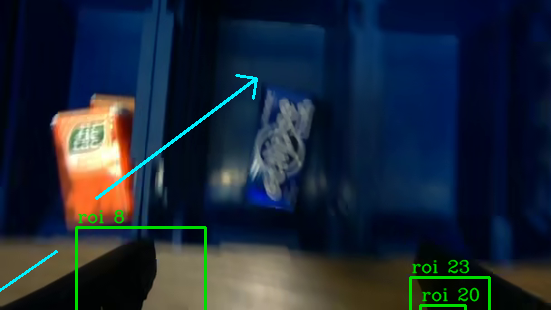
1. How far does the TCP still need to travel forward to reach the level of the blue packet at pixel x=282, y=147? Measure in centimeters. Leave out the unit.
9.9
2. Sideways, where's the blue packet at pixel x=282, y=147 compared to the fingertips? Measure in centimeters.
left 0.6
